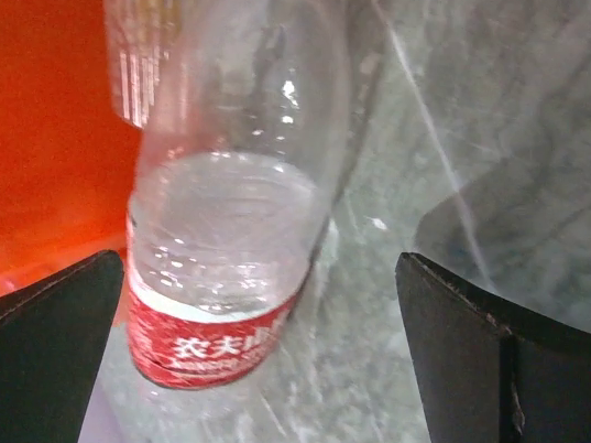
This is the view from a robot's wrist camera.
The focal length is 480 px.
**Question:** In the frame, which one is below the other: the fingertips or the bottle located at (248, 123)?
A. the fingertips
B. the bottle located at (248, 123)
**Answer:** A

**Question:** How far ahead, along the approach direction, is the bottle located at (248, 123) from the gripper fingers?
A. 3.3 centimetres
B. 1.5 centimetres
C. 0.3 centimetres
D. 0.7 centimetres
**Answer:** A

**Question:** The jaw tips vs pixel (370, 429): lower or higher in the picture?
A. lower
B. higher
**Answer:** B

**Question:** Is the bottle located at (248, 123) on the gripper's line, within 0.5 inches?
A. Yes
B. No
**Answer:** B

